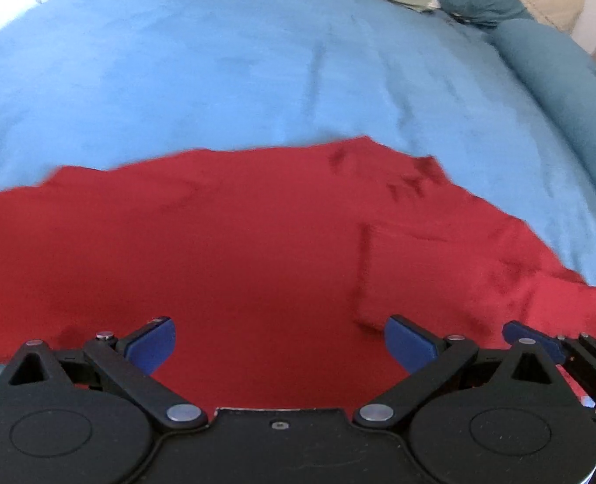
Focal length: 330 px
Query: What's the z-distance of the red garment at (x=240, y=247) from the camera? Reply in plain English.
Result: Along the camera's viewing axis, the red garment at (x=240, y=247) is 0.203 meters out.
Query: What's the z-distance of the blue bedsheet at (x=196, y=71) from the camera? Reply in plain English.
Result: Along the camera's viewing axis, the blue bedsheet at (x=196, y=71) is 0.302 meters out.
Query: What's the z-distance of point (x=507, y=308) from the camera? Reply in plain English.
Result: Along the camera's viewing axis, point (x=507, y=308) is 0.230 meters out.
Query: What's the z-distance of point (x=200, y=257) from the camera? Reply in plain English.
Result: Along the camera's viewing axis, point (x=200, y=257) is 0.192 meters out.
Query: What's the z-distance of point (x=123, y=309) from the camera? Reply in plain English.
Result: Along the camera's viewing axis, point (x=123, y=309) is 0.164 meters out.
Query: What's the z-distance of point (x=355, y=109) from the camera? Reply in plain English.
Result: Along the camera's viewing axis, point (x=355, y=109) is 0.330 meters out.
